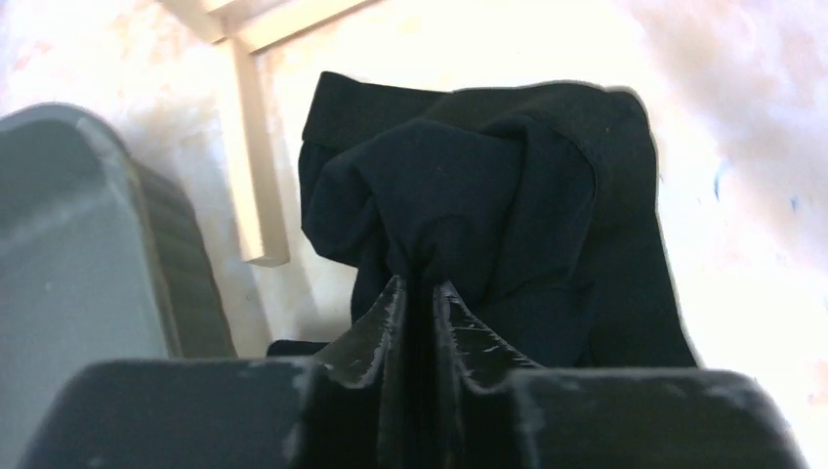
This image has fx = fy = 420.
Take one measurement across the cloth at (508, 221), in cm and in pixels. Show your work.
Real size ≈ 14.9 cm
Endpoints: (301, 213), (659, 228)
Size in pixels = √((659 − 301)² + (228 − 213)²) = 358 px
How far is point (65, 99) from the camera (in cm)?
29.0
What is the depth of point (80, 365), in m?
0.240
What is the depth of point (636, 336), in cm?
16.7
